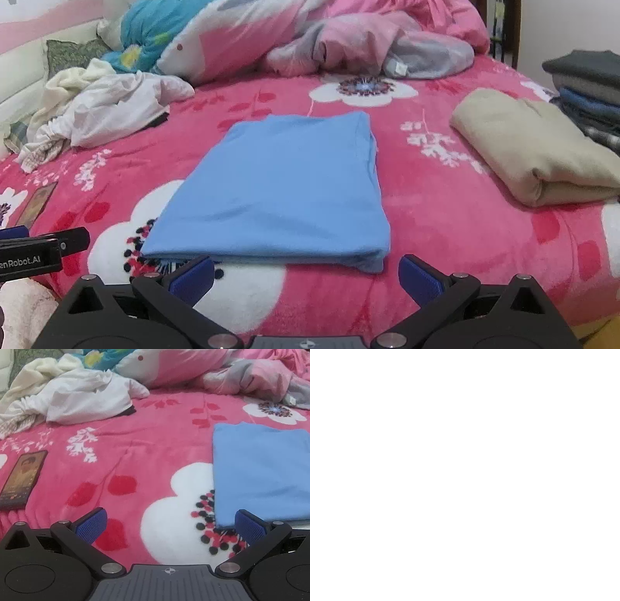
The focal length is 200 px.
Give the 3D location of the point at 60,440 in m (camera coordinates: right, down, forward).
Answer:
(-0.221, -0.076, 0.422)

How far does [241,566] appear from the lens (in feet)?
0.199

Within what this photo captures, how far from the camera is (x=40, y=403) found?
1.692 feet

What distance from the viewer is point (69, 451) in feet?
1.249

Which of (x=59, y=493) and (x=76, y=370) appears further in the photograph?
(x=76, y=370)

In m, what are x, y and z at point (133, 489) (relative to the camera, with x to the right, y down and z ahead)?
(-0.031, 0.020, 0.288)

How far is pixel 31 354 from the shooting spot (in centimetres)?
78.5

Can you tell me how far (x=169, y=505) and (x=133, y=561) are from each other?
8.7 centimetres

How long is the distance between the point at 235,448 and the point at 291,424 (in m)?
0.299

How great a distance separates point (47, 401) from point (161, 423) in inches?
14.15

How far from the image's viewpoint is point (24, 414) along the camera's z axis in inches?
20.43

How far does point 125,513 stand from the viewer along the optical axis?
0.830ft

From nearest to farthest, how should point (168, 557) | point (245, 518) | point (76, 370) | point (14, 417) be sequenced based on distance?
1. point (245, 518)
2. point (168, 557)
3. point (14, 417)
4. point (76, 370)

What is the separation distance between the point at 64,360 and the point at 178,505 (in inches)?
25.51

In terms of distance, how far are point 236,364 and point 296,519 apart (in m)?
0.640

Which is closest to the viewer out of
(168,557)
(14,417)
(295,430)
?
(168,557)

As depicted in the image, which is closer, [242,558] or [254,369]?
[242,558]

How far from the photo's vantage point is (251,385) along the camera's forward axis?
59.1 centimetres

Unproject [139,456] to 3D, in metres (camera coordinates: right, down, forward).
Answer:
(-0.027, -0.033, 0.356)

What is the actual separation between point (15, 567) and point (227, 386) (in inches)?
30.02

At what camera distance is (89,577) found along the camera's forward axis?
0.058 m

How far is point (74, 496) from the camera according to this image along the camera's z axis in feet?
0.876

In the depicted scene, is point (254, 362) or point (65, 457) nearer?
point (65, 457)
